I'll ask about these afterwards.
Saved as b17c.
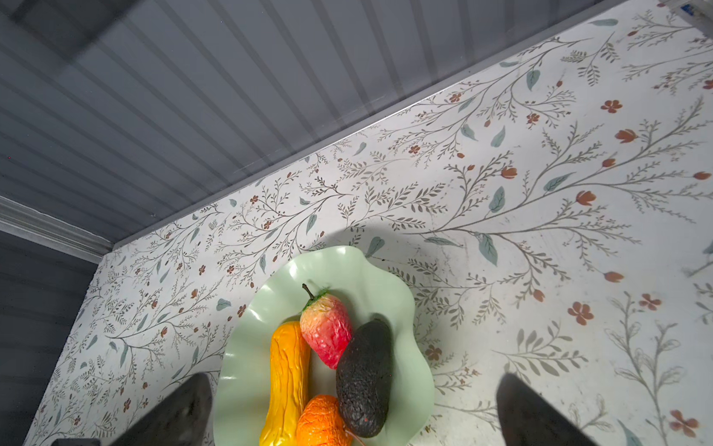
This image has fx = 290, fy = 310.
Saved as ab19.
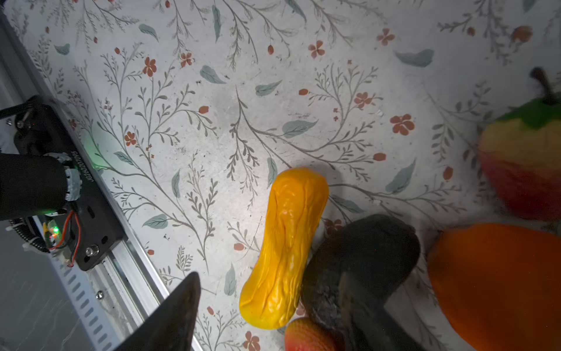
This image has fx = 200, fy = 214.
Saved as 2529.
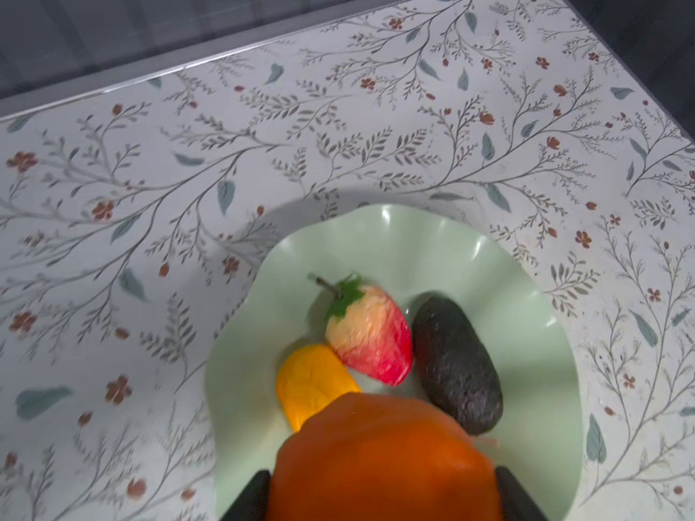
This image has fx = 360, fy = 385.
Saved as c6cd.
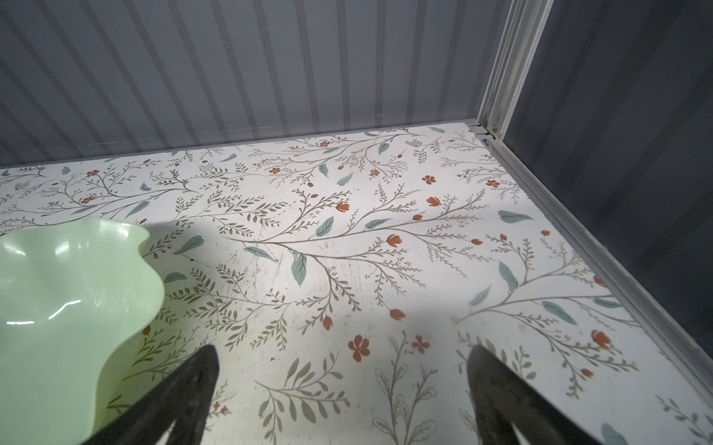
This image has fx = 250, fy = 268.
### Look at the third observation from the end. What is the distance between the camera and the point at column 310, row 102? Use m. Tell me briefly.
Estimated at 0.176 meters.

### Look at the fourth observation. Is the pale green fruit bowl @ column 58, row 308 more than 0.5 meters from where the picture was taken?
nope

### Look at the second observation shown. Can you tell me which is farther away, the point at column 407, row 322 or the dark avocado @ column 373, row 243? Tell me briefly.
The point at column 407, row 322 is more distant.

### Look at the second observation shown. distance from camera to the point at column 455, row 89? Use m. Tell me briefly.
Depth: 0.149 meters.

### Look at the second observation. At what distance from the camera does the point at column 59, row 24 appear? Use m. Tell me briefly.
Depth: 0.250 meters.

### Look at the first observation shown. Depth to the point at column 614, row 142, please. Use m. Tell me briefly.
I'd say 0.288 meters.

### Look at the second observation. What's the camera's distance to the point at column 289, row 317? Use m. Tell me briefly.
About 0.146 meters from the camera.

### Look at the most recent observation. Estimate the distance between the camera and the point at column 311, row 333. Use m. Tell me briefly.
0.200 meters from the camera.

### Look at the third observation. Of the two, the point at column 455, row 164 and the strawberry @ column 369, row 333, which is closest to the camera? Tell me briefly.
It's the strawberry @ column 369, row 333.

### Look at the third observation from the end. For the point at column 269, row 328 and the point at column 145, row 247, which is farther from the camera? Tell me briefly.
The point at column 145, row 247, by depth.

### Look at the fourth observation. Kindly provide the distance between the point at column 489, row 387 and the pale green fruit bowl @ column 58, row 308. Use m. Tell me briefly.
Around 0.329 meters, point to point.

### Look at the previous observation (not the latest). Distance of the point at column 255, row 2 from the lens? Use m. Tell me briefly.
Roughly 0.404 meters from the viewpoint.

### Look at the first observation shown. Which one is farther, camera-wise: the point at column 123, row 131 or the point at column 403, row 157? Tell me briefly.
The point at column 123, row 131 is further.

